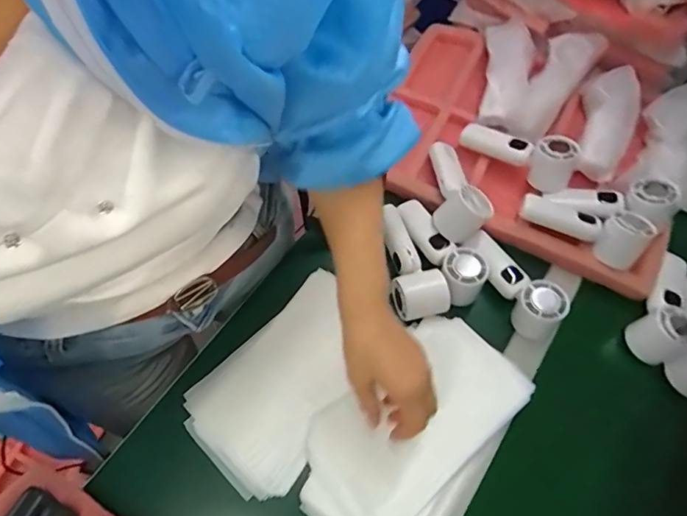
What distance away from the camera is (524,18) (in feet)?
2.497

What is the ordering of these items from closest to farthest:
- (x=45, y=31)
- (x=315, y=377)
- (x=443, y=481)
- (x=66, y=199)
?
(x=45, y=31)
(x=66, y=199)
(x=443, y=481)
(x=315, y=377)

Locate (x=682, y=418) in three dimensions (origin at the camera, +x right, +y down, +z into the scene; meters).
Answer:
(0.400, 0.190, 0.574)

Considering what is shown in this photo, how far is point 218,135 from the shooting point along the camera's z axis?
23.5cm

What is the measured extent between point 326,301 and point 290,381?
0.361 feet

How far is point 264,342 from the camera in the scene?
0.580 meters

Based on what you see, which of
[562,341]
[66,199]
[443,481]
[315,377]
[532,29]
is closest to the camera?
[66,199]

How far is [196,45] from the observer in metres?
0.167

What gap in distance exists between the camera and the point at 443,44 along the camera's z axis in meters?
0.826

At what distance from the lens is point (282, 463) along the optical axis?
1.673 feet

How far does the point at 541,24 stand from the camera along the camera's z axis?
758 mm

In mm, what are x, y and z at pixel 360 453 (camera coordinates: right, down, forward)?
(18, 213, 519)

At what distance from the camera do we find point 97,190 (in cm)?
21.3

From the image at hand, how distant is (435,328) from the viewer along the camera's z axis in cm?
58.3

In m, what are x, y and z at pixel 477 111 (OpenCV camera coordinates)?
(0.197, -0.215, 0.705)

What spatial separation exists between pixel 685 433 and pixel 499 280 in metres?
0.274

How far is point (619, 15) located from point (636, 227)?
335mm

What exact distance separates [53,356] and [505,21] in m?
0.797

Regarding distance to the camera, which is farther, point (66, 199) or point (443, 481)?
point (443, 481)

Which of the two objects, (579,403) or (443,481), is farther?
(579,403)

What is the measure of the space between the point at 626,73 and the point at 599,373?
425mm

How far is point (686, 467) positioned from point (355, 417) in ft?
1.291

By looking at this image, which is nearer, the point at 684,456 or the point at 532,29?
the point at 684,456
